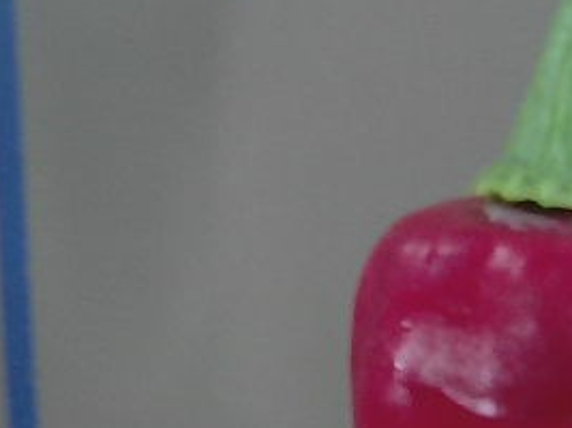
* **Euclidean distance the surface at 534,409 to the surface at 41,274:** 25.1 cm
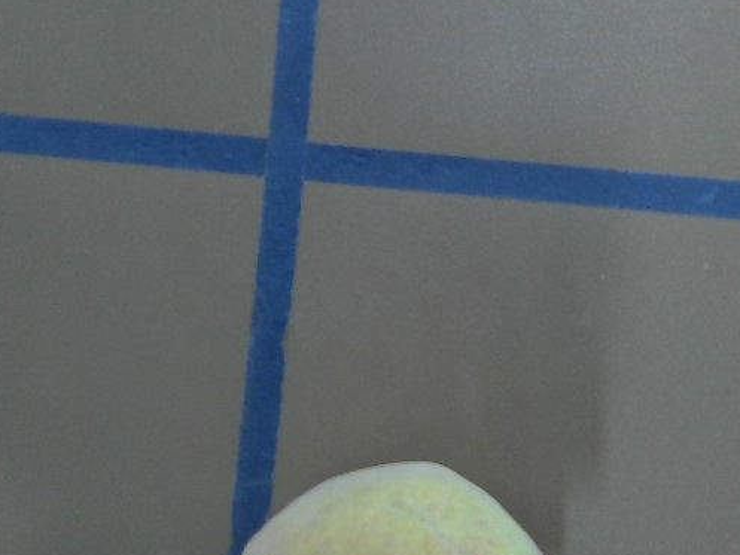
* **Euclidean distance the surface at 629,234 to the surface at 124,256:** 12.9 cm
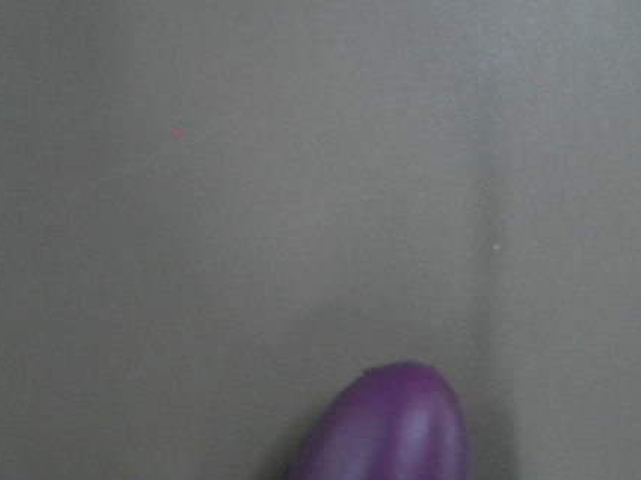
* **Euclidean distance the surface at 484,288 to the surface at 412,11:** 6.9 cm
